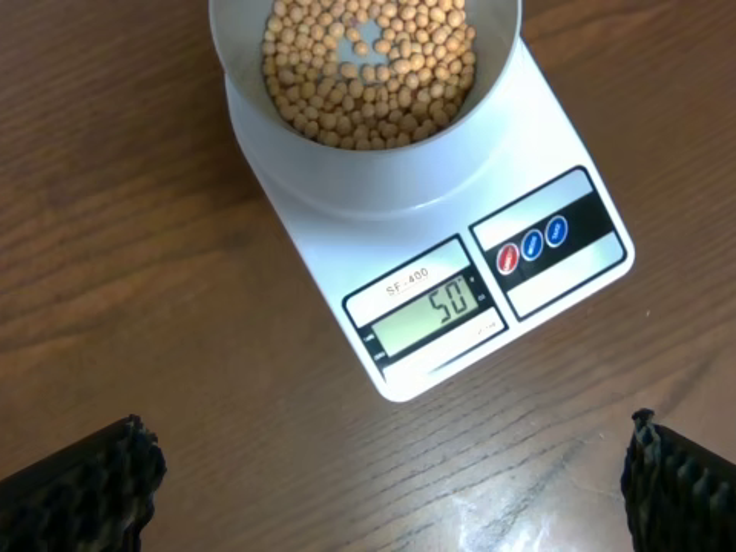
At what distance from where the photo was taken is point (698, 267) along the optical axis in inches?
10.41

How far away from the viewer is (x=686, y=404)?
0.260 metres

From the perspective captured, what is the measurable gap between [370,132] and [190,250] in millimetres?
120

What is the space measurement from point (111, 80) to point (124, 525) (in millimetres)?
257

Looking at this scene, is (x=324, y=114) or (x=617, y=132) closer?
(x=324, y=114)

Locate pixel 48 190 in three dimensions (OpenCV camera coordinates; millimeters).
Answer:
(-171, -46, 274)

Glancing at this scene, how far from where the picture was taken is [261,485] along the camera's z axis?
264 millimetres

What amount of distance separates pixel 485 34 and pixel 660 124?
0.409ft

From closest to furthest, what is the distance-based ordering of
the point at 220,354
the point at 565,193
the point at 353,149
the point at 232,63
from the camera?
1. the point at 232,63
2. the point at 353,149
3. the point at 565,193
4. the point at 220,354

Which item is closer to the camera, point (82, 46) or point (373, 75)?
point (373, 75)

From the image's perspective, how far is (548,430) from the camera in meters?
0.261

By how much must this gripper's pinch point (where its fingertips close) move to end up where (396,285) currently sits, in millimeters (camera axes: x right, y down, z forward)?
(10, -29, 151)

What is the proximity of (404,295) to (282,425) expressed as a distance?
9.5 cm

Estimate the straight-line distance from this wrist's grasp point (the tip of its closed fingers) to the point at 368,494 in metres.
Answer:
0.186

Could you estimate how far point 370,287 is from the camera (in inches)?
9.68

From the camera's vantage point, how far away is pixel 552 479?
0.853 feet

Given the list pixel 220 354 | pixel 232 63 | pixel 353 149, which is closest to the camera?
pixel 232 63

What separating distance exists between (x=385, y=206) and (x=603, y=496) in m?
0.194

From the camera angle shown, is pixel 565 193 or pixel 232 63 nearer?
pixel 232 63

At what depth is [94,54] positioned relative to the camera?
278 mm

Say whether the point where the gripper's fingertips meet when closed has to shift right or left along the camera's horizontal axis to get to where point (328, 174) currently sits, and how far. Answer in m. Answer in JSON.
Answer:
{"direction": "left", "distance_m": 0.020}

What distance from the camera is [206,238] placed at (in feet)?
0.889

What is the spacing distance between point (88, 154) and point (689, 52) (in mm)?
338

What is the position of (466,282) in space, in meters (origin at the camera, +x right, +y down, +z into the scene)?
(0.050, 0.003, 0.248)

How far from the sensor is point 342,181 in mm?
214

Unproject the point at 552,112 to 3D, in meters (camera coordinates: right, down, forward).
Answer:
(0.094, -0.083, 0.249)

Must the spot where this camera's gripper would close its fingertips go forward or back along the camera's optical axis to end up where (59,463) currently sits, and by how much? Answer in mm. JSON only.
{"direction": "back", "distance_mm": 18}
